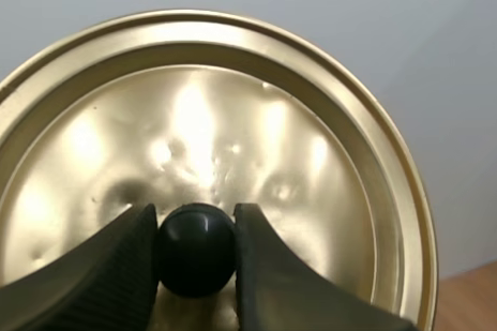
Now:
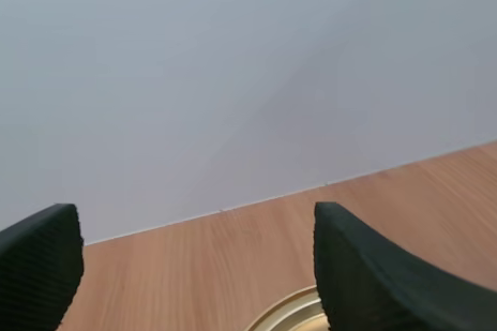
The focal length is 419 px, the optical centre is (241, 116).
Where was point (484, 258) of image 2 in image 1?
out of view
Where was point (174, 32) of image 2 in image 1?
hidden
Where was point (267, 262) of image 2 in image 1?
out of view
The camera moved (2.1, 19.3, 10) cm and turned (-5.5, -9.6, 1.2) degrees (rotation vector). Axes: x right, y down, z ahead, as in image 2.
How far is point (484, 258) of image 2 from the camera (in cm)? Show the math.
Match in image 1: out of view, so can't triangulate
Estimated depth ≈ 37.7 cm
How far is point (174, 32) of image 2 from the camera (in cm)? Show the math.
Match in image 1: hidden, so can't triangulate
Estimated depth ≈ 44.0 cm
